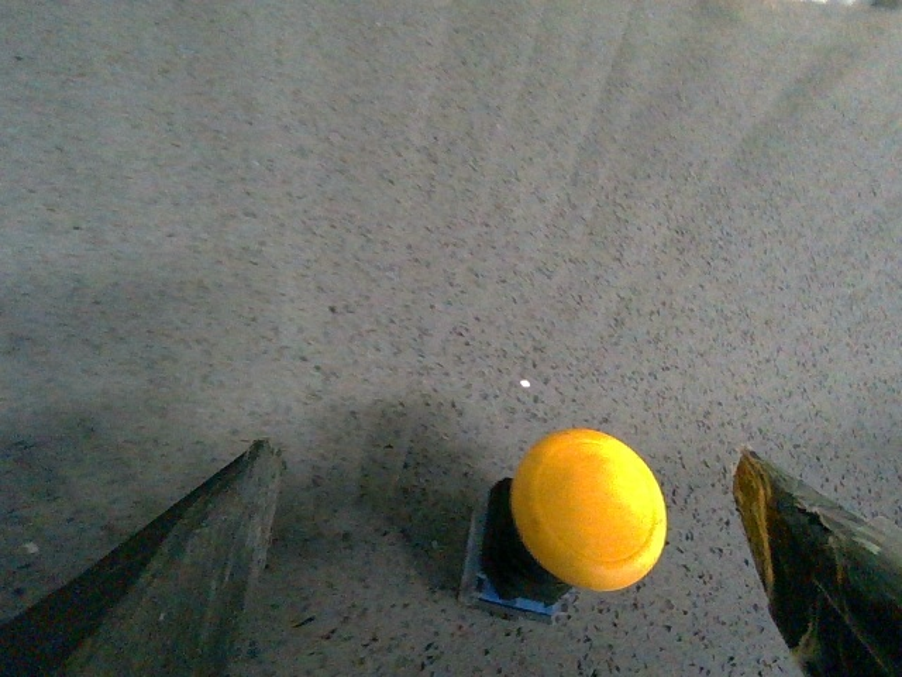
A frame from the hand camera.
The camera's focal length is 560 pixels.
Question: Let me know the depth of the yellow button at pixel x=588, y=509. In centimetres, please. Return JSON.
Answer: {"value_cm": 12.9}

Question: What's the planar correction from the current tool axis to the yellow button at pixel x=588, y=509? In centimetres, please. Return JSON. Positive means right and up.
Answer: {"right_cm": 2.3, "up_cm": -2.8}

